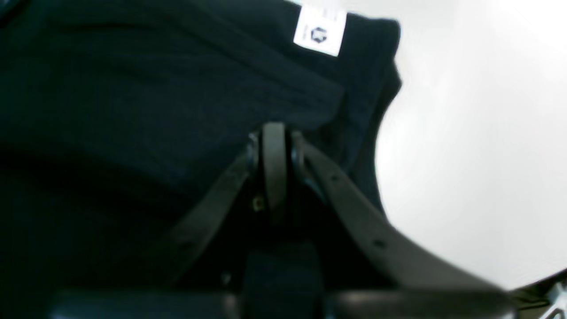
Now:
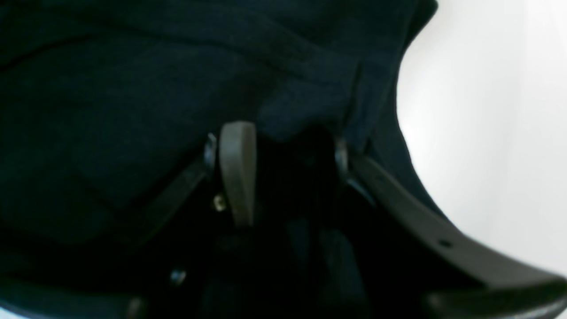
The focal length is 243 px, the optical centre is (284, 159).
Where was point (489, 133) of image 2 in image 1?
[415, 99]
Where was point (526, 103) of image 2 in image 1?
[441, 80]
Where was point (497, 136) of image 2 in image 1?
[421, 102]
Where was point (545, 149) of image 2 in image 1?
[455, 112]
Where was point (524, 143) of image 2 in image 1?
[440, 107]
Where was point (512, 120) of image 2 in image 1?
[431, 91]
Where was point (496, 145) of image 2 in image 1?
[420, 108]
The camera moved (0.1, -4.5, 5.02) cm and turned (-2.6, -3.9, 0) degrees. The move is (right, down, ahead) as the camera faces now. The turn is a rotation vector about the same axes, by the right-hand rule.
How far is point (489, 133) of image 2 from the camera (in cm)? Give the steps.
Match in image 1: (415, 99)
Lens distortion: small
Without the rotation = (415, 99) rotated by (2.6, 3.9, 0) degrees = (439, 84)
Parallax in x = 439 − 489 = -50 px
Pixels from centre = 439 − 284 = 155 px
Depth = (focal length × move right − pixels from centre × move ahead) ÷ parallax = (243 × 0.1 − 155 × 5.02) ÷ (-50) = (24.3 − 778.1) ÷ (-50) = -753.8 ÷ (-50) = 15.1 cm
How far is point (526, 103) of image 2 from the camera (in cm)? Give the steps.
Match in image 1: (441, 80)
Lens distortion: small
Without the rotation = (441, 80) rotated by (2.6, 3.9, 0) degrees = (468, 63)
Parallax in x = 468 − 526 = -58 px
Pixels from centre = 468 − 284 = 184 px
Depth = (focal length × move right − pixels from centre × move ahead) ÷ parallax = (243 × 0.1 − 184 × 5.02) ÷ (-58) = (24.3 − 923.68) ÷ (-58) = -899.38 ÷ (-58) = 15.5 cm
